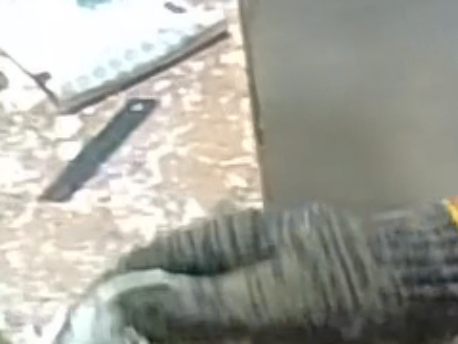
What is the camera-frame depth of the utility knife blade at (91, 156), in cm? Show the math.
Edge pixels: (147, 97), (50, 202)
Real size across the line of sight ≈ 8.5 cm
Size in pixels = √((147 − 50)² + (202 − 97)²) = 143 px
Focal length ≈ 1090 px
Depth = focal length × real size / size in pixels = 1090 × 8.5 / 143 = 64.8 cm
